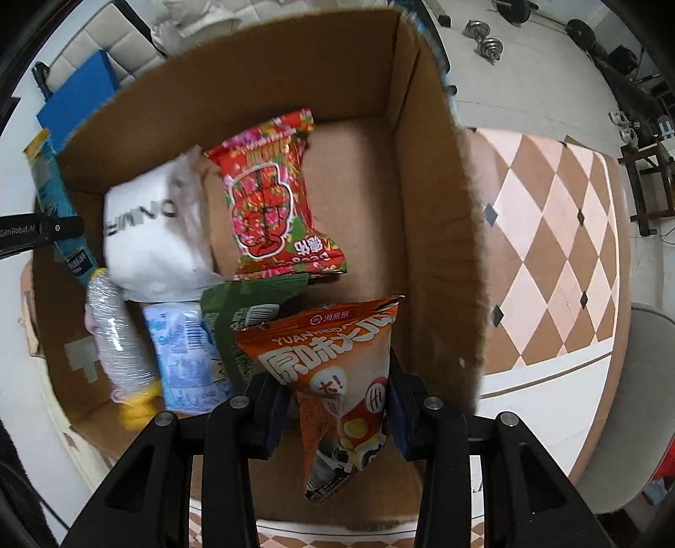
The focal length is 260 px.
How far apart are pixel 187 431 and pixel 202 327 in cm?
12.8

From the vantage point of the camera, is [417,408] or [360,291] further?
[360,291]

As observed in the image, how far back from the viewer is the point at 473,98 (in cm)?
16.5

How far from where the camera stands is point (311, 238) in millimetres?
148

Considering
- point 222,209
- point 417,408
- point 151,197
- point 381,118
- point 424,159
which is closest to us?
point 417,408

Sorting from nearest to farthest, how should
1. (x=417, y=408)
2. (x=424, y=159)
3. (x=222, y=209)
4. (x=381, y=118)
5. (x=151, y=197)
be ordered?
1. (x=417, y=408)
2. (x=424, y=159)
3. (x=151, y=197)
4. (x=381, y=118)
5. (x=222, y=209)

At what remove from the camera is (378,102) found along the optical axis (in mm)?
143

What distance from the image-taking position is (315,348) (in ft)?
0.268

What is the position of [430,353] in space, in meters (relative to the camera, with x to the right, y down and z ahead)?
(0.051, 0.036, 0.133)

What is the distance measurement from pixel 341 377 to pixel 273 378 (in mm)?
26

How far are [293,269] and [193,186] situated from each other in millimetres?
101

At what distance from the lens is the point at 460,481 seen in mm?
42

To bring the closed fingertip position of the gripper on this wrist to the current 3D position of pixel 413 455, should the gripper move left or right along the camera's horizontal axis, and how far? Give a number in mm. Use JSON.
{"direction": "right", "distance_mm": 21}

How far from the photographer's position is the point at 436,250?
0.365 ft

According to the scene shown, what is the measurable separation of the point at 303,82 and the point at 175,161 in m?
0.104

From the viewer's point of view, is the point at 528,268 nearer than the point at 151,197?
No

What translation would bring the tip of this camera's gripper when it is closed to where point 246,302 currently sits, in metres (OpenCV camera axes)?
(-0.053, -0.028, 0.013)

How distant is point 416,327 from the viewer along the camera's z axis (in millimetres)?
160

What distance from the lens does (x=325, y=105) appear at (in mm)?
145

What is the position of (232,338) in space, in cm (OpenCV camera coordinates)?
(-5.7, 2.9, 13.4)

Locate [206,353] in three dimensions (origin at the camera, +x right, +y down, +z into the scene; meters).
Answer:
(-0.099, 0.051, 0.176)

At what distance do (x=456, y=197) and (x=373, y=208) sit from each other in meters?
0.095

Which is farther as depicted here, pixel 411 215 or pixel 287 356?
pixel 411 215

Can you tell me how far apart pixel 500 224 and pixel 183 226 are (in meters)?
0.235

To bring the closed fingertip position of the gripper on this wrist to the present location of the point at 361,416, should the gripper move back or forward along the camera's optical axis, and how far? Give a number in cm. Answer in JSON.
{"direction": "back", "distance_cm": 4.7}

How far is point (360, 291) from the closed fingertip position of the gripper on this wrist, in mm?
63

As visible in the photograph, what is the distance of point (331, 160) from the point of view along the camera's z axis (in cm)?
17.1
